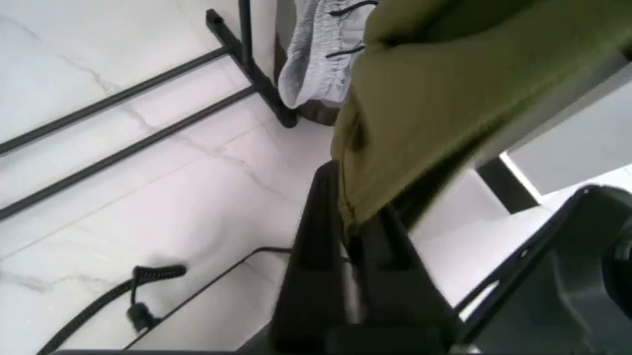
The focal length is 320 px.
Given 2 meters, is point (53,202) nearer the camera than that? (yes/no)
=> Yes.
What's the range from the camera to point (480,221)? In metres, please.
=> 0.804
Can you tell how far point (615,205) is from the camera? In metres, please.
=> 0.273
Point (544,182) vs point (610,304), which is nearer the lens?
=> point (610,304)
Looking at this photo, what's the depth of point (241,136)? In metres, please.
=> 0.789
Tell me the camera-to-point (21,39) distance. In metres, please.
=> 0.795
